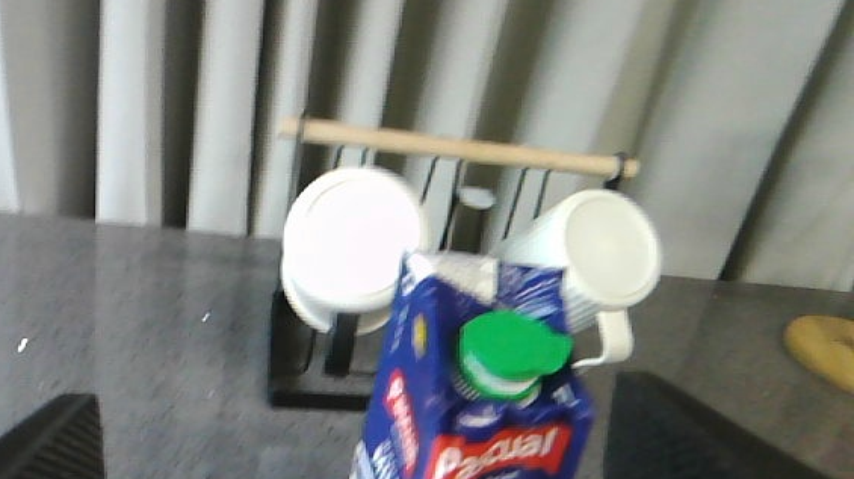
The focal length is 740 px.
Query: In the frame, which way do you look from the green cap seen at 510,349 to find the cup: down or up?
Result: up
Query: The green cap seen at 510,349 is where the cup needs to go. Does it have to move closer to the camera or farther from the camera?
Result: closer
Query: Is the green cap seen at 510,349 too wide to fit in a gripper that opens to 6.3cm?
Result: nope
